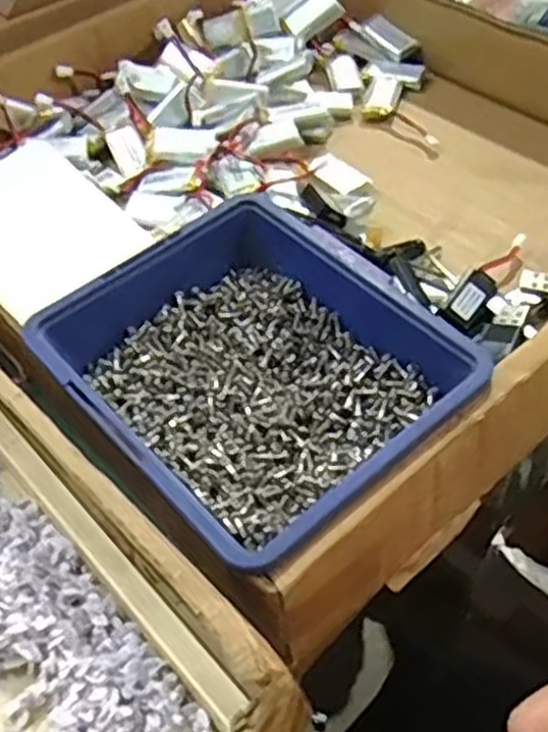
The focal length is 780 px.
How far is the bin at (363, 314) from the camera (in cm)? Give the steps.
Endpoints: (115, 476), (367, 260)
Physical span ≈ 13.3 cm
Apparent span = √((367 − 115)² + (476 − 260)²) = 332 px
Depth = focal length × physical span ÷ apparent span = 780 × 13.3 ÷ 332 = 31.2 cm
